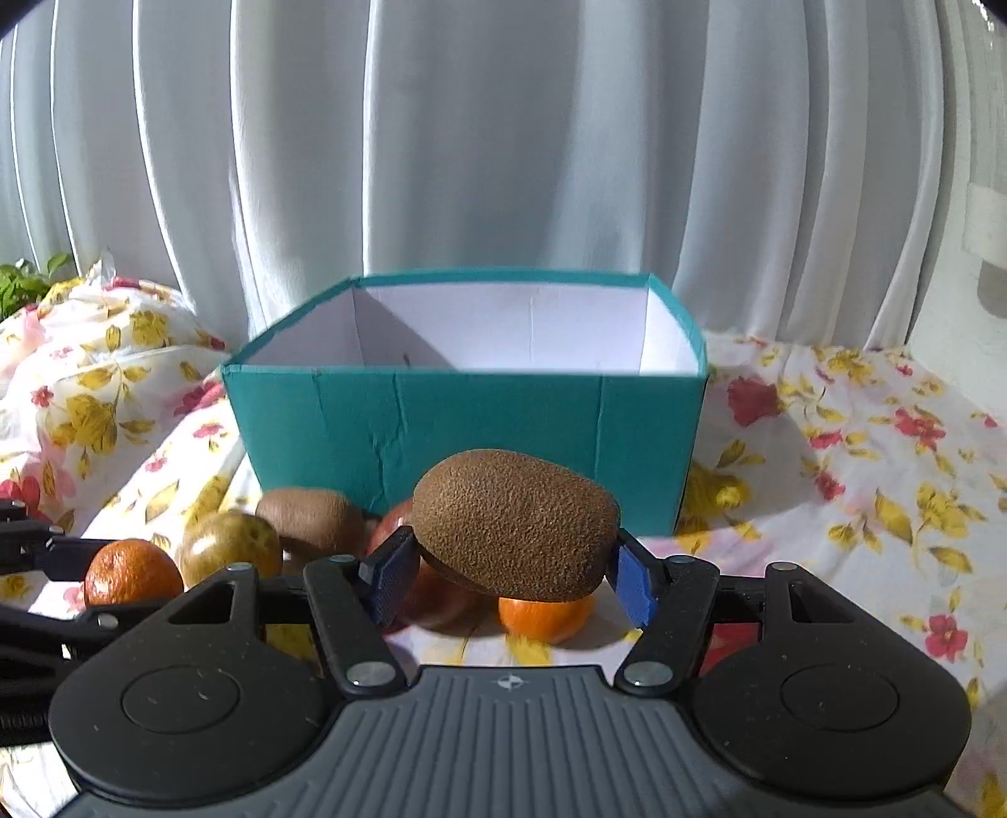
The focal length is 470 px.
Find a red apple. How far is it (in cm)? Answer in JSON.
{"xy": [435, 600], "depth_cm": 20.2}
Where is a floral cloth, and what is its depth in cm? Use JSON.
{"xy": [844, 464], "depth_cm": 31.4}
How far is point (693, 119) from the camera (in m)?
0.39
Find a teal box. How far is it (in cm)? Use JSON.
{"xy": [386, 376], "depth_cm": 23.3}
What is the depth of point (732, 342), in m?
0.51
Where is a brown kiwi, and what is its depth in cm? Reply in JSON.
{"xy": [508, 523], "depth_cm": 12.0}
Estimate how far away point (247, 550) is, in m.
0.21
